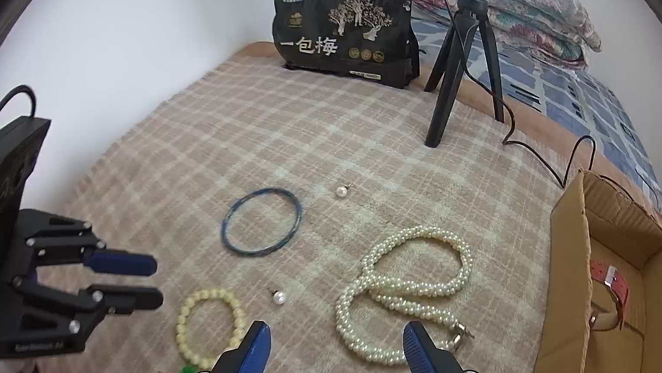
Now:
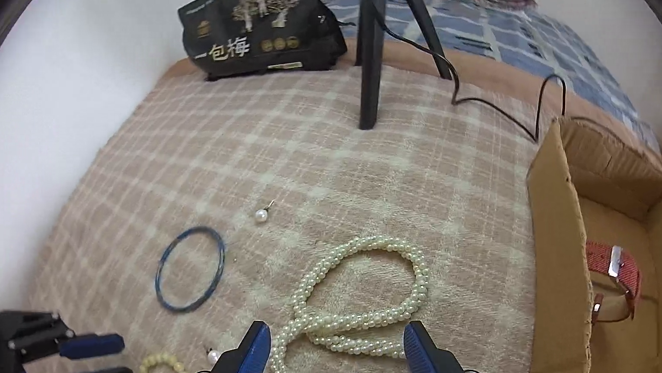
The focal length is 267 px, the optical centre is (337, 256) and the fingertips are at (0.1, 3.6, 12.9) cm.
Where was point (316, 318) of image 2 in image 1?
[383, 278]
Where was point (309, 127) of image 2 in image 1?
[385, 133]
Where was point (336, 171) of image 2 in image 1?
[407, 173]
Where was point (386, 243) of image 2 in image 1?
[443, 235]
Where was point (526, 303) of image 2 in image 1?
[539, 304]
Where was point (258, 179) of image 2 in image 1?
[338, 163]
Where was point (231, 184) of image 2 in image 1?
[313, 161]
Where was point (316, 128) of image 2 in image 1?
[391, 135]
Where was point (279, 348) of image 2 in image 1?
[347, 297]
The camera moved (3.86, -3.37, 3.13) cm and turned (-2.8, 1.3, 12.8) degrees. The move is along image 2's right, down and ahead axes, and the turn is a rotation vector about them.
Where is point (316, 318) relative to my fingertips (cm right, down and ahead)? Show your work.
Match in image 1: (383, 278)
Lens distortion: small
With the camera's turn undone = (383, 278) rotated by (2.8, -1.3, -12.8) degrees = (379, 255)
Disparity in x = 379 − 316 = 63 px
Pixels from centre = 379 − 337 = 42 px
Depth = (focal length × move right − pixels from centre × move ahead) / disparity = (267 × 3.86 − 42 × 3.13) / 63 = (1030.62 − 131.46) / 63 = 899.16 / 63 = 14.3 cm
Right of the camera = (x − centre x) × depth / focal length = (316 − 337) × 14.3 / 267 = -1.1 cm
Down from the camera = (y − centre y) × depth / focal length = (318 − 256) × 14.3 / 267 = 3.3 cm
Offset = (right, down, depth) − fingertips = (-1.1, 3.3, 14.3) − (0.1, 3.6, 12.9) = (-1.2, -0.3, 1.4) cm
Between the fingers? maybe
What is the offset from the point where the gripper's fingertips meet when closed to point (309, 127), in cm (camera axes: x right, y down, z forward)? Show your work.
Match in image 1: (385, 133)
Lens distortion: too large to triangulate
Depth ≈ 21.6 cm
Right of the camera ≈ -2.5 cm
Down from the camera ≈ -11.4 cm
Offset = (right, down, depth) − fingertips = (-2.5, -11.4, 21.6) − (0.1, 3.6, 12.9) = (-2.6, -15.0, 8.7) cm
Between the fingers? no
